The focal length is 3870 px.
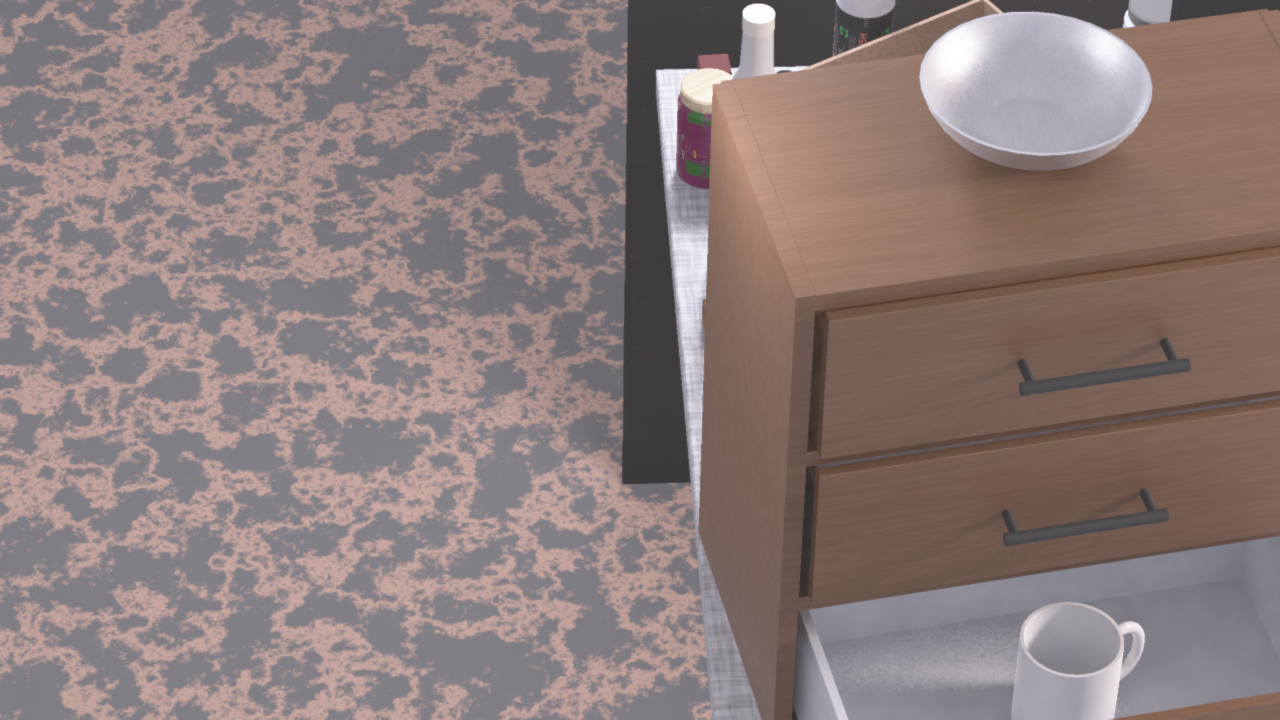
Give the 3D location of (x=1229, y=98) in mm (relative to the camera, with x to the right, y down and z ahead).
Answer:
(484, -215, 3176)

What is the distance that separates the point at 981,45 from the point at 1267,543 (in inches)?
21.25

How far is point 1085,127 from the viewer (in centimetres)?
313.8

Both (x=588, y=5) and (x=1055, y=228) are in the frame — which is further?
(x=588, y=5)

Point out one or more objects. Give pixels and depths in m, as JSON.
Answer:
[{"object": "bowl", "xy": [1035, 89], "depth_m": 3.173}]

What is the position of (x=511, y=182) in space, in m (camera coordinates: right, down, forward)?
(-0.178, -0.245, 5.348)

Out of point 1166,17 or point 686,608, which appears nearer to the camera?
point 1166,17

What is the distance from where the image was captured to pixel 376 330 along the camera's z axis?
16.791 ft

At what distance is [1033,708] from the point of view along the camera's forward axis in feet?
10.77

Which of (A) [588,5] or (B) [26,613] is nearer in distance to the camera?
(B) [26,613]

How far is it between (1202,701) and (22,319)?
222.7cm

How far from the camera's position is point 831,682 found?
10.518ft

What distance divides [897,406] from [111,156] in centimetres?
251.2

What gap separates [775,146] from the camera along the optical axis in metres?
3.12

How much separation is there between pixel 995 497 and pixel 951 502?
1.48 inches

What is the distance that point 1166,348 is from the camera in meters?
3.08

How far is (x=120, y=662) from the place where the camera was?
466.8cm

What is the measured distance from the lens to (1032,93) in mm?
3170
